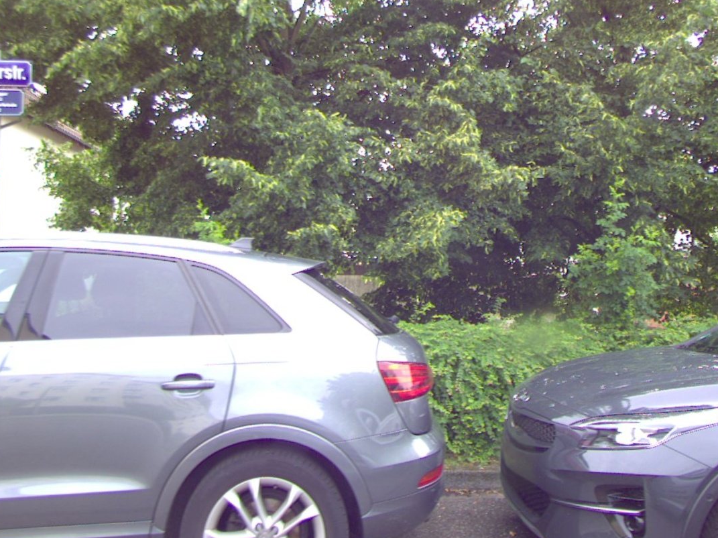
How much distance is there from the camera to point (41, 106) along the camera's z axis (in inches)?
334

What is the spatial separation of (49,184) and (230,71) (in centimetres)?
684

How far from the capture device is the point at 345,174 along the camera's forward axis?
7016 mm

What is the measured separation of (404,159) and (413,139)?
220 millimetres

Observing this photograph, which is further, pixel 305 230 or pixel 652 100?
pixel 652 100

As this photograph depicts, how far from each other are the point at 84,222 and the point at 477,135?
22.3 feet

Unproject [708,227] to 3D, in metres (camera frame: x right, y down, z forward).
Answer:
(6.14, -0.71, 11.56)

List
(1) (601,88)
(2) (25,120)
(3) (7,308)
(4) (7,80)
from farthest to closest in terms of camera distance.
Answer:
1. (2) (25,120)
2. (1) (601,88)
3. (4) (7,80)
4. (3) (7,308)

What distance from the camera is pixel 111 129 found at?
1028 cm

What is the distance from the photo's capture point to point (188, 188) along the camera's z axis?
27.5ft

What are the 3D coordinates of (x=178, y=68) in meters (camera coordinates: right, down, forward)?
(-1.55, -1.66, 5.62)

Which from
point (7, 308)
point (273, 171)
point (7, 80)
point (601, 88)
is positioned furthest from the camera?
point (601, 88)

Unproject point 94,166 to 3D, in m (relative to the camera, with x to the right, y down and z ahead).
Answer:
(-4.45, -1.67, 11.09)

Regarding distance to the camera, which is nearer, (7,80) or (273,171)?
(7,80)

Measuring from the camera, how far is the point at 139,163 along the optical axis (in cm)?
1056

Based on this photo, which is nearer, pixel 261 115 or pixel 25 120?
pixel 261 115

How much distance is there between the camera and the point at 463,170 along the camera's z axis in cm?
611

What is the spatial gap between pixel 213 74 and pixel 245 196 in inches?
42.6

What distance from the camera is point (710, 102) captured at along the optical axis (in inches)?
289

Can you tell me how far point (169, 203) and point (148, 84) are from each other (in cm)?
245

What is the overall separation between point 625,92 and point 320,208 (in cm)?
391

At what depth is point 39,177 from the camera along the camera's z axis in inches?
439

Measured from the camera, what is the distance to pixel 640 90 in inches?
240
